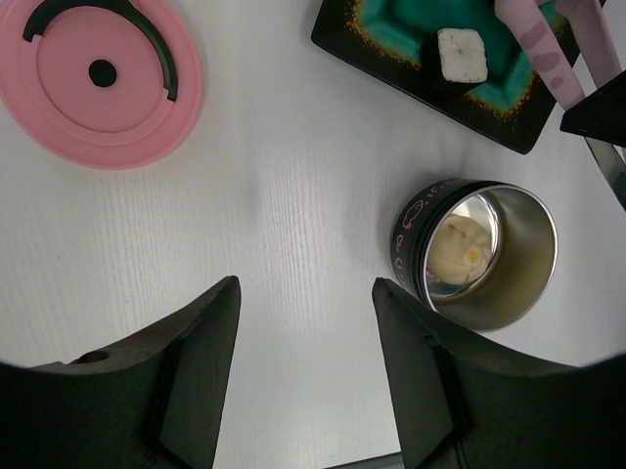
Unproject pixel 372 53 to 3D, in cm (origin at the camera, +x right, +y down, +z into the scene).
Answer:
(4.2, -13.4, 27.6)

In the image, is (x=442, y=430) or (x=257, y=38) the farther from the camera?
(x=257, y=38)

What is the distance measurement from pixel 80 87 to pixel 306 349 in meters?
0.260

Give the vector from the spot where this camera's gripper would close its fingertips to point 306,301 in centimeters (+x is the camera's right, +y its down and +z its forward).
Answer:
(-0.5, 3.5, 17.8)

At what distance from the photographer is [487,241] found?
0.319m

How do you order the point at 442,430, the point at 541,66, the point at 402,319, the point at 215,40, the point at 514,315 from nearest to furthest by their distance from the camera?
1. the point at 442,430
2. the point at 402,319
3. the point at 541,66
4. the point at 215,40
5. the point at 514,315

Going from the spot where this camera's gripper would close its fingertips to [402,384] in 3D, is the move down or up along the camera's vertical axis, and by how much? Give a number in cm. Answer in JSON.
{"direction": "down", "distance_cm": 2.3}

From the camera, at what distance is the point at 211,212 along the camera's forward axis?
0.958 feet

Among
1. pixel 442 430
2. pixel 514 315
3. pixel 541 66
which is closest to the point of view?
pixel 442 430

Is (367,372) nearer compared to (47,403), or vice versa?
(47,403)

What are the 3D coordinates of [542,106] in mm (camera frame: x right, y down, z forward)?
(188, -109, 312)

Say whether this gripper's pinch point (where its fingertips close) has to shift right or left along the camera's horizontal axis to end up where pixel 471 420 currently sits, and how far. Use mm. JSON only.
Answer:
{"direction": "right", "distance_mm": 28}

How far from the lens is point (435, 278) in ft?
1.099

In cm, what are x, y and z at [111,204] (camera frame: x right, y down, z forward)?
(-14.7, -2.4, 27.4)

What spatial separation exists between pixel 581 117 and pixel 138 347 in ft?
0.907

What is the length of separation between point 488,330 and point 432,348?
249 mm

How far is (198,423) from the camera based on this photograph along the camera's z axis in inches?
3.74

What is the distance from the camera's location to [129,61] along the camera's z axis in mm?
242

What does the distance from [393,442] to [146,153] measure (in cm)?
35.4

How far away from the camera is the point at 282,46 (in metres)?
0.277

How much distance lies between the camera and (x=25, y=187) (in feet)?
0.849

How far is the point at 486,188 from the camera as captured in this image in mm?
272

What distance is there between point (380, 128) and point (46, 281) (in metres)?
0.278

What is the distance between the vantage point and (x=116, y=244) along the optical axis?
0.922ft

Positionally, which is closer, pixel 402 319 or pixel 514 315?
pixel 402 319

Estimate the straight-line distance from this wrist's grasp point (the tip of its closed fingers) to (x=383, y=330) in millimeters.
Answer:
33

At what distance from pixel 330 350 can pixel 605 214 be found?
12.24 inches
